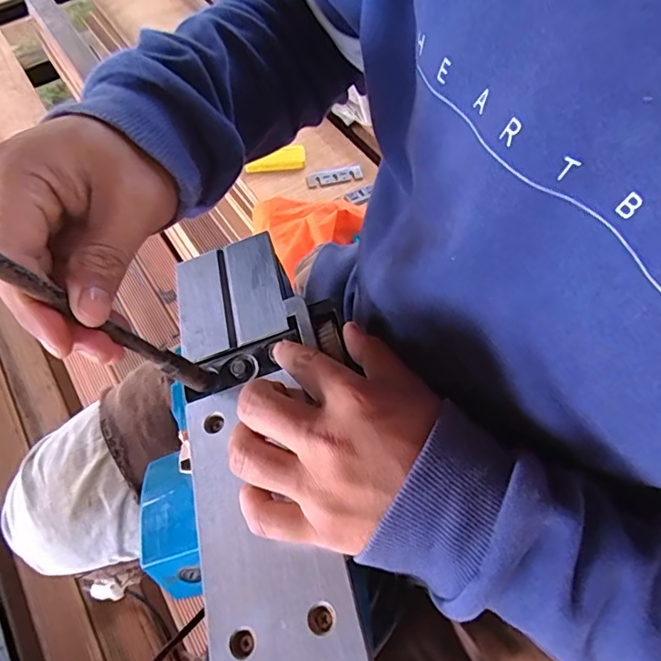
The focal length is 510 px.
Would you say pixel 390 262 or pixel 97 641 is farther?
pixel 97 641

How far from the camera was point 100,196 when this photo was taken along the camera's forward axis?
0.221 m

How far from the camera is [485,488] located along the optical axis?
0.748 ft

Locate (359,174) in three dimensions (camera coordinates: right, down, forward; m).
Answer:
(0.044, -0.236, 0.763)

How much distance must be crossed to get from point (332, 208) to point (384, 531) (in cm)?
54.1

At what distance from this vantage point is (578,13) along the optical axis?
0.599 ft

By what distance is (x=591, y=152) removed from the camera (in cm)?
19.0

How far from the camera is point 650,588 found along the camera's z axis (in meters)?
0.212

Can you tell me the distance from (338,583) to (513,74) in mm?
239

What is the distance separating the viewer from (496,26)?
0.211 meters

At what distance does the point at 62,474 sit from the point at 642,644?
36.6cm

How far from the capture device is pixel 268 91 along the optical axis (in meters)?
0.327

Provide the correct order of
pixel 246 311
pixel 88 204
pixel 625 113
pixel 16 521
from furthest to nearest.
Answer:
pixel 16 521
pixel 246 311
pixel 88 204
pixel 625 113

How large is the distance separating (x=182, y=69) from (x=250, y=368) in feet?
0.554

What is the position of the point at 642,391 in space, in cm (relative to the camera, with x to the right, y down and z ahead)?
(12.5, 2.4, 20.3)

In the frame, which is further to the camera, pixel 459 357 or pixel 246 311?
pixel 246 311

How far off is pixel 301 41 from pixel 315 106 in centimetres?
4.3

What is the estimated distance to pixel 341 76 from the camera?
1.231 feet

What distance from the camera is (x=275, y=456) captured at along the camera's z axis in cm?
23.8

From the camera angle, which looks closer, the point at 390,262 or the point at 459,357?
the point at 459,357

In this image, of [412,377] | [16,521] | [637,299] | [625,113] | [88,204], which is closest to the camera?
[625,113]

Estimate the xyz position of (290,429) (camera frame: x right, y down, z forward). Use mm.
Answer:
(-19, 46, 235)

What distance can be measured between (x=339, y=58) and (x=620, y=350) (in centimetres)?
28.4
